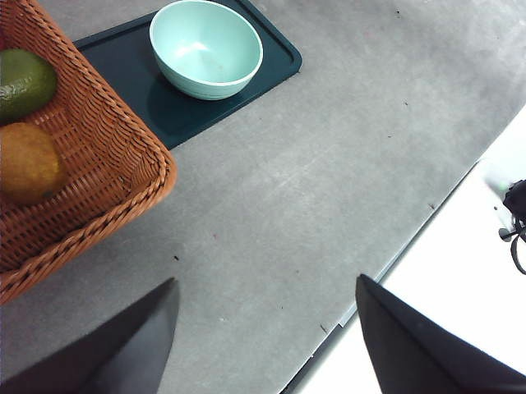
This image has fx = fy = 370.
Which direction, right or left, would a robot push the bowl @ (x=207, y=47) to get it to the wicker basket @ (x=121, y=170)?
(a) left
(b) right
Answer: a
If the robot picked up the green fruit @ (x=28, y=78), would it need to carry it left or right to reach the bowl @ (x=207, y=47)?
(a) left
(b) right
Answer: b
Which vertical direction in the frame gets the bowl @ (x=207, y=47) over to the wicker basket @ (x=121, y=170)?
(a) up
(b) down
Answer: b
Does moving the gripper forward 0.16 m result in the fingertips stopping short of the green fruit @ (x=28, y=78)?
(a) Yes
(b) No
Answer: a
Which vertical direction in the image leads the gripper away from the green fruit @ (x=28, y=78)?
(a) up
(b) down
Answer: b
